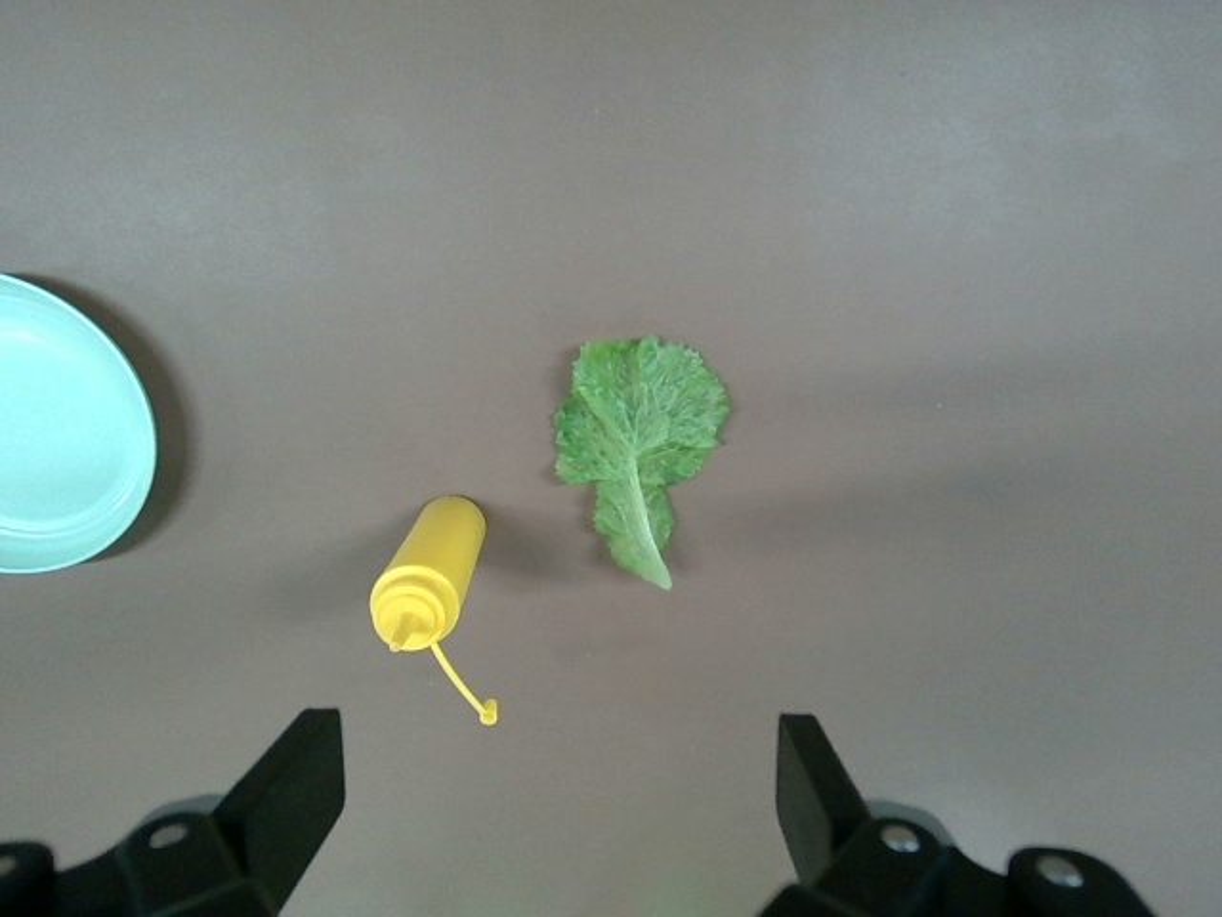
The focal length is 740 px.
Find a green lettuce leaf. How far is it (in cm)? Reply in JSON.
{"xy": [642, 411], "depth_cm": 49.6}
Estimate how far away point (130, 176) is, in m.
0.461
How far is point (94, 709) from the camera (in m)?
0.554
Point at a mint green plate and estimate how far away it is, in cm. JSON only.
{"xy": [79, 438], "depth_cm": 49.3}
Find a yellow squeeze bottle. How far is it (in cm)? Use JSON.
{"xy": [417, 593], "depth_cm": 38.3}
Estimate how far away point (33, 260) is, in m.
0.470
